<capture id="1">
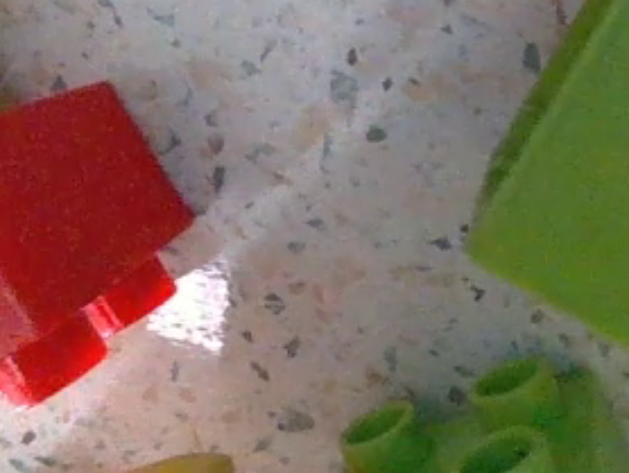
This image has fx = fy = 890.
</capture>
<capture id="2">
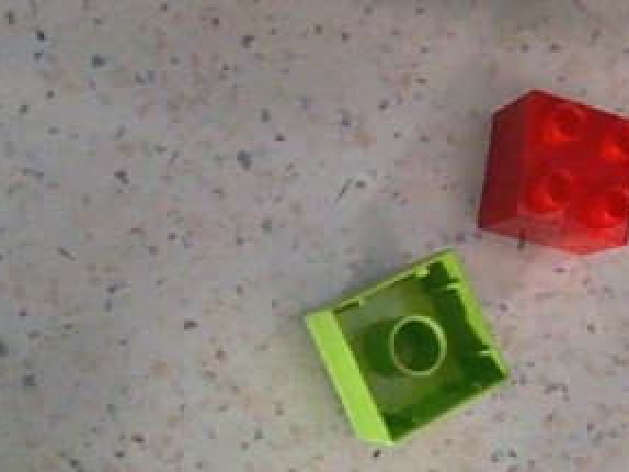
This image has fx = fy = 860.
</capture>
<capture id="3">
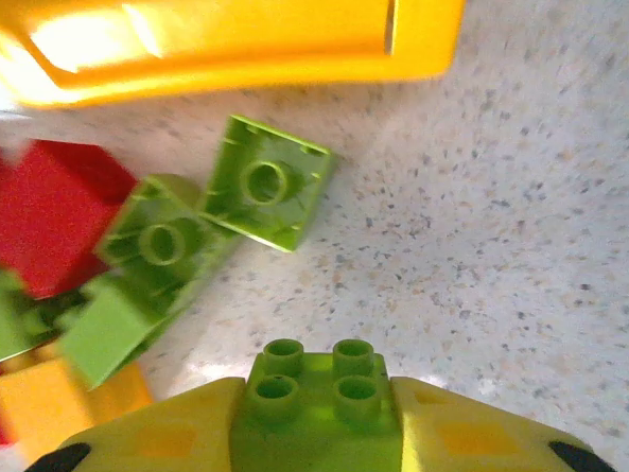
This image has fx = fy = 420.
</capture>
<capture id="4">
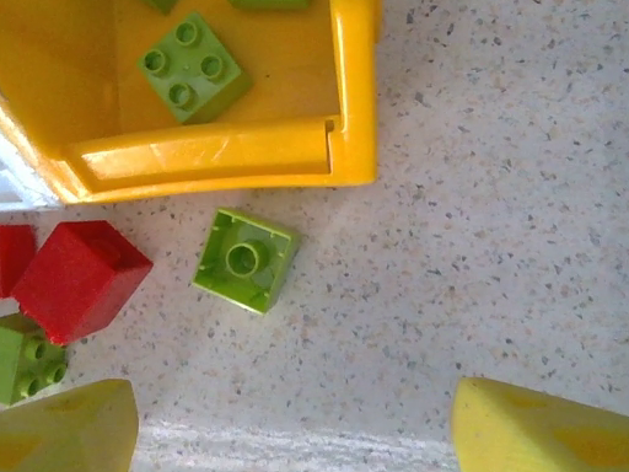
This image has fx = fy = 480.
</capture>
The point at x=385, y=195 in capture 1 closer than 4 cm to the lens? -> No
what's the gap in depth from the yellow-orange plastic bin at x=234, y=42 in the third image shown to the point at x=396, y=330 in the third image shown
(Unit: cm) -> The point at x=396, y=330 in the third image shown is 4.3 cm farther back.
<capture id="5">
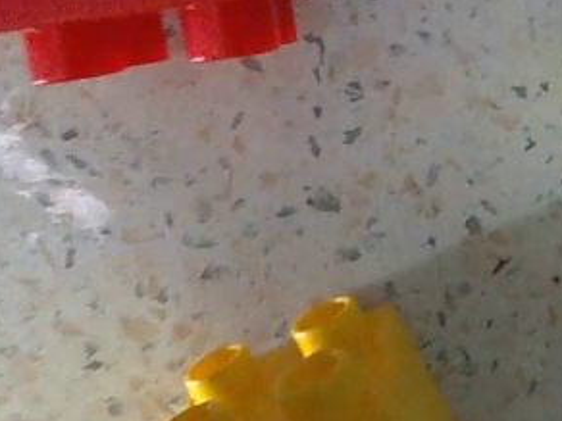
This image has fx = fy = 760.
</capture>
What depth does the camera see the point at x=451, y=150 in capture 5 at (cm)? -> Its depth is about 9.8 cm.
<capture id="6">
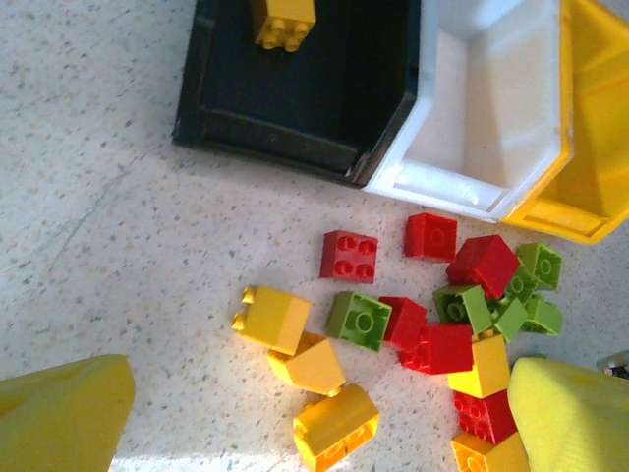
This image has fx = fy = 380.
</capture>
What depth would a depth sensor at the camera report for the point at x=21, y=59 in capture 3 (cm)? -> It's roughly 10.4 cm from the lens.
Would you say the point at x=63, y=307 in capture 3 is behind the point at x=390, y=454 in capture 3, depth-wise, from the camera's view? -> Yes
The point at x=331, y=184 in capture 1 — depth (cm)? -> 10.1 cm from the camera.
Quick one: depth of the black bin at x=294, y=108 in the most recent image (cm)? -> The camera is 26.2 cm from the black bin at x=294, y=108 in the most recent image.
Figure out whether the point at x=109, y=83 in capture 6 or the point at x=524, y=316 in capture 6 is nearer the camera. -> Going with the point at x=109, y=83 in capture 6.
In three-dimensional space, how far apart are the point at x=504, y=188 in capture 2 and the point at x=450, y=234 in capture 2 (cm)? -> Around 1.8 cm, point to point.
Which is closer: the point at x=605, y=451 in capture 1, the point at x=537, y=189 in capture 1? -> The point at x=537, y=189 in capture 1 is nearer.
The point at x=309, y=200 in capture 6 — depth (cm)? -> About 26.4 cm.
